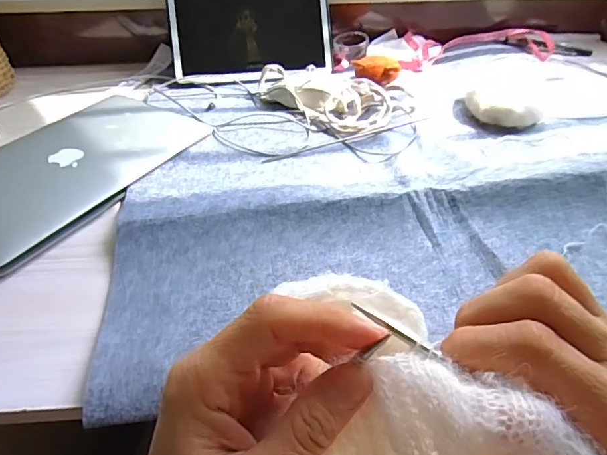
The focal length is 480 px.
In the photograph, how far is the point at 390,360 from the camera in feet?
0.551

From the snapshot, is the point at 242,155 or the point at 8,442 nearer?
the point at 8,442

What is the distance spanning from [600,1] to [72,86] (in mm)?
889

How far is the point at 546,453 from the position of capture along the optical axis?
148 mm

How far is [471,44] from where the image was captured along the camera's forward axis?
0.811 metres

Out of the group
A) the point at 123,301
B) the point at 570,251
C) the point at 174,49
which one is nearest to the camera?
the point at 123,301

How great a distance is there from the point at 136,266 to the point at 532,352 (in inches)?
14.20

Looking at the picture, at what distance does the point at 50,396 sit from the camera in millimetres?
349

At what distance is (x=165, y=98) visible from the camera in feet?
2.179

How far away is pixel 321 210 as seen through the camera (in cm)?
48.0

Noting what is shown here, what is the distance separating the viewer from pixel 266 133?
0.614 metres

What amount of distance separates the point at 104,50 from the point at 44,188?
462 millimetres

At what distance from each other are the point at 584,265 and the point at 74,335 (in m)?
0.448

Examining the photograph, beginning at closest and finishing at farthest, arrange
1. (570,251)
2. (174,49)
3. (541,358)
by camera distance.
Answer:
(541,358), (570,251), (174,49)

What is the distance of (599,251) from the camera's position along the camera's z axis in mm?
457

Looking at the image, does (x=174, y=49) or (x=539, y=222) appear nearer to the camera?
(x=539, y=222)

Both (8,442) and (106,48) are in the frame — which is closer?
(8,442)

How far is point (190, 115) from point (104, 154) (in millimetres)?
127

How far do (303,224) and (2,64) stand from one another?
57.4 centimetres

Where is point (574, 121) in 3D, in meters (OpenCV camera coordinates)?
(0.351, -0.137, 0.633)

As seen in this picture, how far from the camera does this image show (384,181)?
0.536 m

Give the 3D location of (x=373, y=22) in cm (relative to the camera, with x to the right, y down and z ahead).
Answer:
(12.2, -35.9, 84.7)

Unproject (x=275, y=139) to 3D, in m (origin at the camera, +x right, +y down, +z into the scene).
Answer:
(-0.036, -0.112, 0.607)
